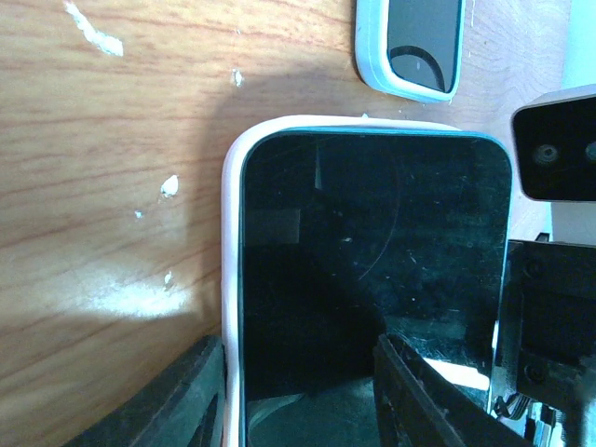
[INFO] Distance (the pale pink case at [231, 279], the black screen at [372, 262]): 1.5 inches
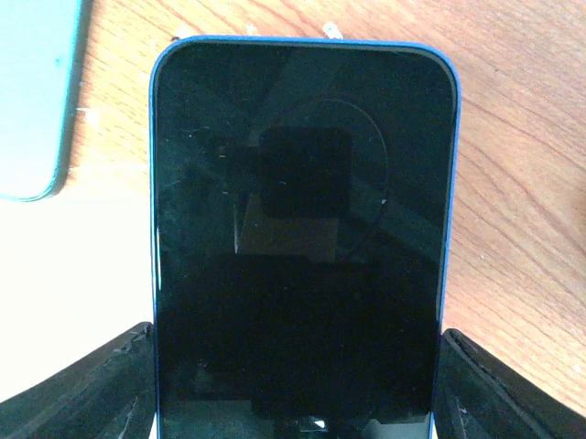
[INFO] Distance (the blue phone at [302, 230], the spot at [349, 176]): 0.6 inches
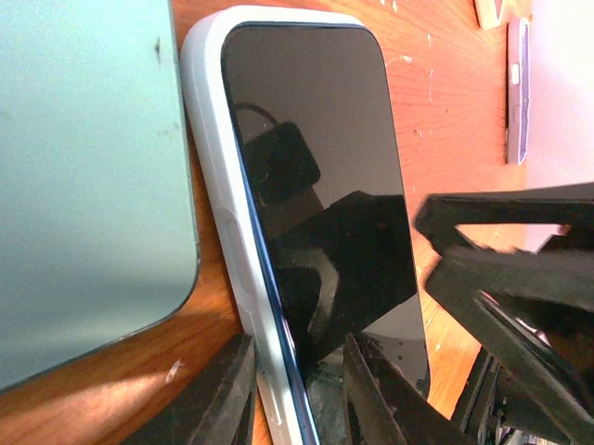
[INFO] Distance (the pale blue-white phone case at [209, 139], the spot at [287, 240]): 1.2 inches
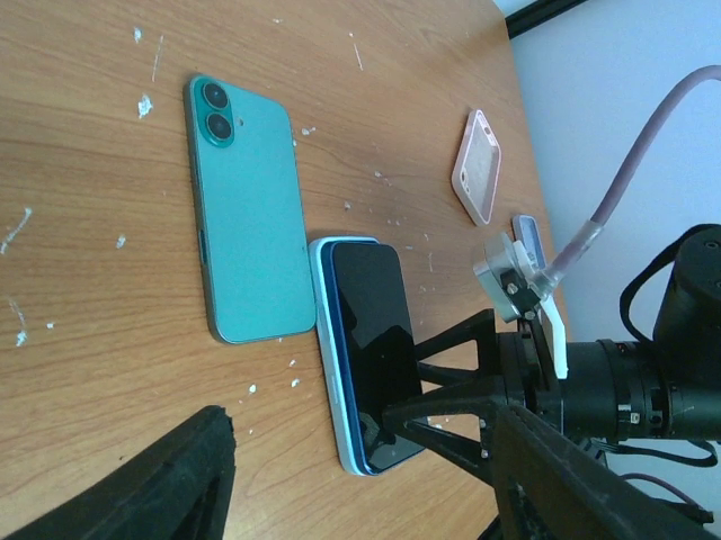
[INFO] Distance (the spot at [223, 497], the spot at [578, 425]): 8.8 inches
